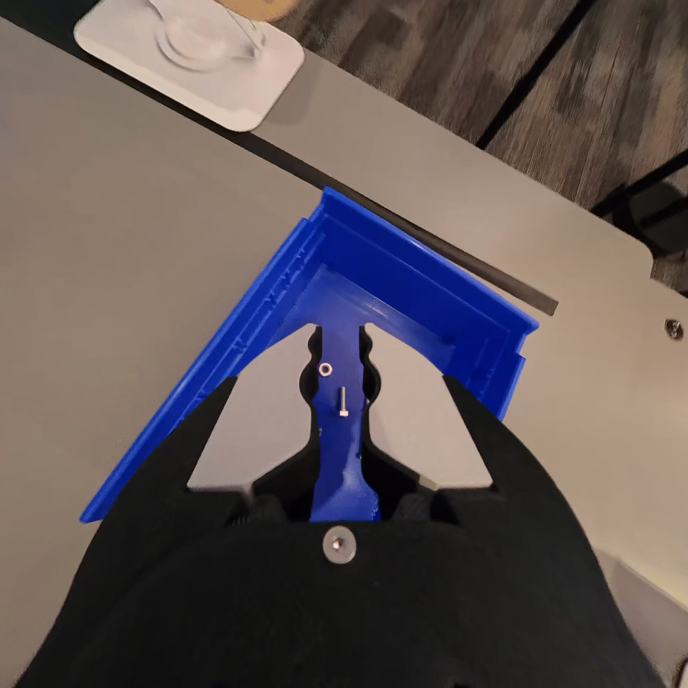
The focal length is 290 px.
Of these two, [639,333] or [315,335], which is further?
[639,333]

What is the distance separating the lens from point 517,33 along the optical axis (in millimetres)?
1530

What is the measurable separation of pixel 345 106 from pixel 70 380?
0.444 m

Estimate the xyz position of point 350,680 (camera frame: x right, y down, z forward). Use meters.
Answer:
(0.001, 0.043, 0.037)

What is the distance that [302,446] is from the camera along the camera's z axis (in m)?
0.072

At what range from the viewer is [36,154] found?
0.300 m

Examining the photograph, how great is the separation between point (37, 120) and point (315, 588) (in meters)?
0.498

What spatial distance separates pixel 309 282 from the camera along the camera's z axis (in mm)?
320

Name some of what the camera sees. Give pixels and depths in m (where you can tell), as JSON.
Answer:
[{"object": "small nut", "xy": [325, 368]}, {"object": "blue bin", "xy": [409, 260], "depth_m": 0.257}, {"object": "short bolt", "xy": [342, 402], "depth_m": 0.295}]

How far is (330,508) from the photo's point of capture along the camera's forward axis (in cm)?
28.4

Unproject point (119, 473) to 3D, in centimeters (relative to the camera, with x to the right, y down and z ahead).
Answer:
(-13.6, 7.8, 17.5)

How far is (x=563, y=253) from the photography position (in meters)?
0.393

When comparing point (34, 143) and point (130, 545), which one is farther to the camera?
point (34, 143)

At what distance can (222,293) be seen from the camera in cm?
30.7

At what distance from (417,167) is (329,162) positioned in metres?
0.116

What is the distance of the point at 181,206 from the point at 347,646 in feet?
1.250

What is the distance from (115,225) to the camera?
0.301m

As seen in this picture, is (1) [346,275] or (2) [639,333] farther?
(2) [639,333]
